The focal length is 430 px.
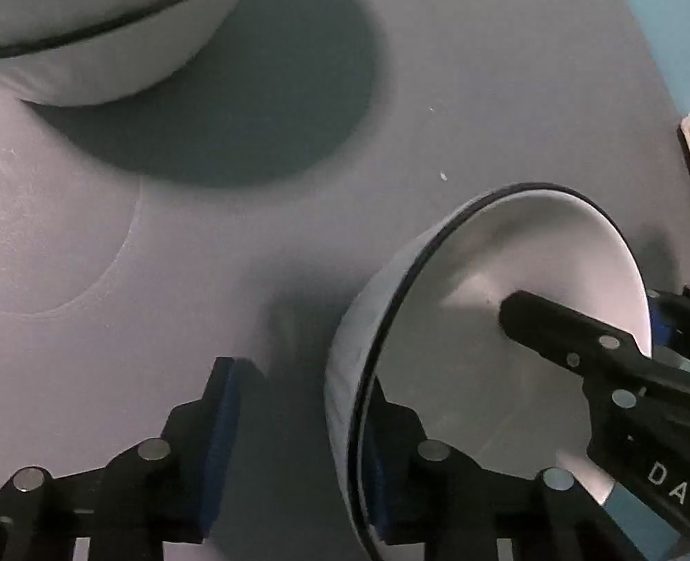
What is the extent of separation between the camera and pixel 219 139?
12.1 centimetres

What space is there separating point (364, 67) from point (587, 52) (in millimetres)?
160

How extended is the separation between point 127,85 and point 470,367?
14.1cm

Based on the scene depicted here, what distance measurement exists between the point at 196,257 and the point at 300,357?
44mm

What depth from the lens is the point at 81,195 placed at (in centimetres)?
10.6

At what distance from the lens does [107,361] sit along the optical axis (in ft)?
0.355

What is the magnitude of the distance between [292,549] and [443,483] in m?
0.088

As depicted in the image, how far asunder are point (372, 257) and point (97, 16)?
10.6cm

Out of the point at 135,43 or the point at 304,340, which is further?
the point at 304,340

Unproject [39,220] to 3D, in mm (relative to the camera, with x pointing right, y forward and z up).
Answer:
(-89, 101, 17)

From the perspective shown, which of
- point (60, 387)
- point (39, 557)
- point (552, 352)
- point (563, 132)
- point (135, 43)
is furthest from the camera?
point (563, 132)

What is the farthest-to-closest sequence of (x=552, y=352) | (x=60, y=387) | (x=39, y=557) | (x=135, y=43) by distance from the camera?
1. (x=552, y=352)
2. (x=60, y=387)
3. (x=135, y=43)
4. (x=39, y=557)

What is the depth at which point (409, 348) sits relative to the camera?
0.135 metres

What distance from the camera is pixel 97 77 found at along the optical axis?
0.079 metres

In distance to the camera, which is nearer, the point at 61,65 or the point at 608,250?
the point at 61,65

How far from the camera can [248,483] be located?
0.401 ft

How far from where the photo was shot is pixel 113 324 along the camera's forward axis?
109 mm

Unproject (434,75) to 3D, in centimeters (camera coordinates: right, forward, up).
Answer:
(3.7, 15.1, 7.9)

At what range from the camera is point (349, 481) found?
75 millimetres

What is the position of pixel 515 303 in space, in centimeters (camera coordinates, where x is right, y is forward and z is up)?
(5.9, 13.8, -0.8)

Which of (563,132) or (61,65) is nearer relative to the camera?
(61,65)

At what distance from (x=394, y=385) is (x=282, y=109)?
3.76 inches

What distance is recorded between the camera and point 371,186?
139mm
